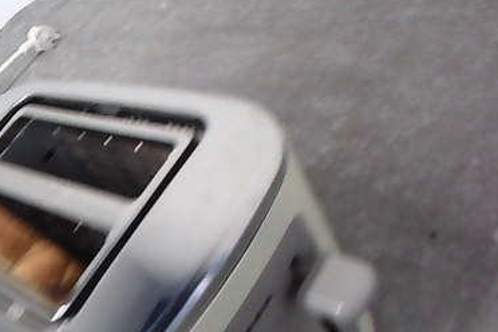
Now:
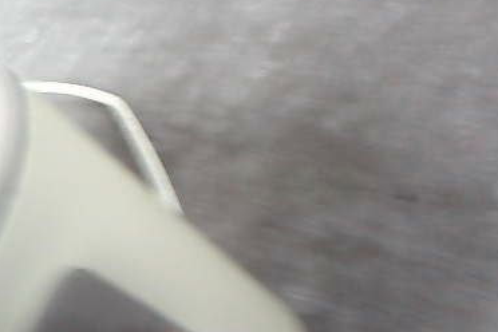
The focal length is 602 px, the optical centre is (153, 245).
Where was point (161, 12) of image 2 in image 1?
[244, 99]
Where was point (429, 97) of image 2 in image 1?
[446, 174]
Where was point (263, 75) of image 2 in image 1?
[327, 150]
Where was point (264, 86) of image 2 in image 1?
[328, 157]
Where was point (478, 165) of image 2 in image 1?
[477, 218]
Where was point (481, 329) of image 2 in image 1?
[477, 313]
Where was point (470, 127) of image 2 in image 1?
[473, 195]
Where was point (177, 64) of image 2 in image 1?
hidden
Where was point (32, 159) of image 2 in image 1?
[287, 161]
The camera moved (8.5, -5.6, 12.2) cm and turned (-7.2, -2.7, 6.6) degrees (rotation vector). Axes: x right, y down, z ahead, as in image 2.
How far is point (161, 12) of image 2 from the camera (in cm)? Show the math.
In image 1: (244, 99)
Lens distortion: small
With the camera's turn undone = (244, 99) rotated by (7.2, 2.7, -6.6) degrees = (255, 3)
Disparity in x = 255 - 161 = 94 px
Pixels from centre = 255 - 153 = 102 px
Depth = (focal length × move right - pixels from centre × move ahead) / disparity = (602 × 8.5 - 102 × 12.2) / 94 = (5117 - 1244.4) / 94 = 3872.6 / 94 = 41.2 cm
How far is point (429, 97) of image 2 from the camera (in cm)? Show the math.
In image 1: (446, 174)
Lens distortion: small
With the camera's turn undone = (446, 174) rotated by (7.2, 2.7, -6.6) degrees = (475, 56)
Disparity in x = 475 - 429 = 46 px
Pixels from centre = 475 - 153 = 322 px
Depth = (focal length × move right - pixels from centre × move ahead) / disparity = (602 × 8.5 - 322 × 12.2) / 46 = (5117 - 3928.4) / 46 = 1188.6 / 46 = 25.8 cm
